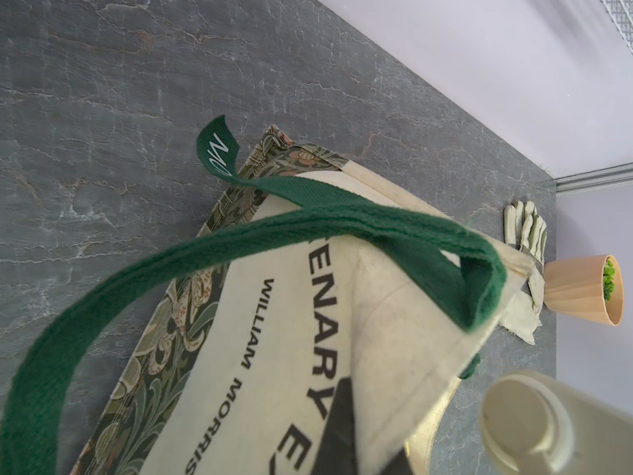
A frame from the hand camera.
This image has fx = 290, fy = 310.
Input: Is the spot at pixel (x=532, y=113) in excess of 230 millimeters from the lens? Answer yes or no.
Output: yes
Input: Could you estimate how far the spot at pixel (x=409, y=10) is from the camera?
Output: around 372 millimeters
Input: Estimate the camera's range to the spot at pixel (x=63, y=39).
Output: around 266 millimeters
